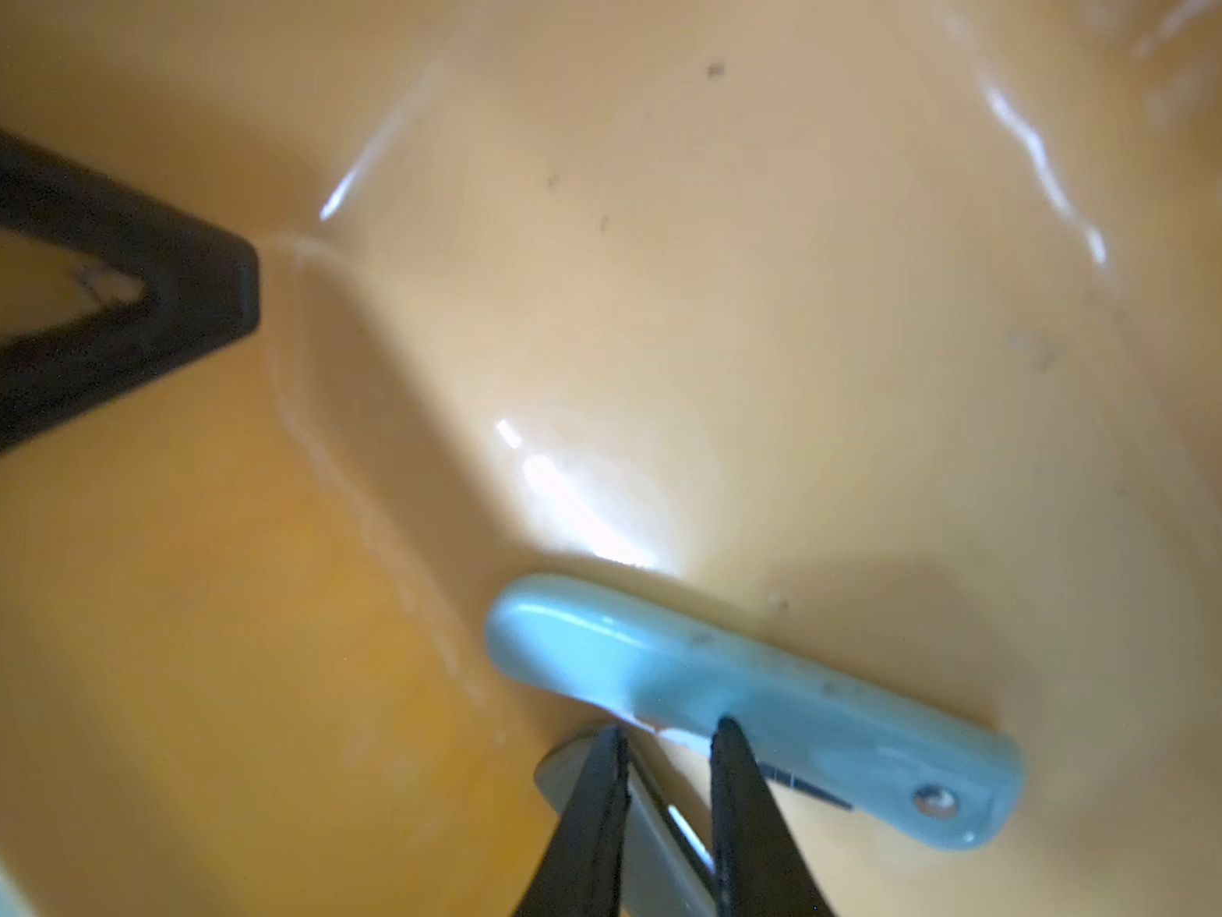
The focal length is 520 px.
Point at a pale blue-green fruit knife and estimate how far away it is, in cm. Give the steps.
Pixel: (577, 638)
Endpoints: (492, 609), (1012, 807)
Size in the image = √((1012 - 492)² + (807 - 609)²) = 556 px
Physical size ≈ 9.5 cm
Depth = focal length × physical size / size in the image = 520 × 9.5 / 556 = 8.9 cm
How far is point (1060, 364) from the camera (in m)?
0.079
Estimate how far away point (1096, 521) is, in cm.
8.2
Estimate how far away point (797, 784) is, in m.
0.095
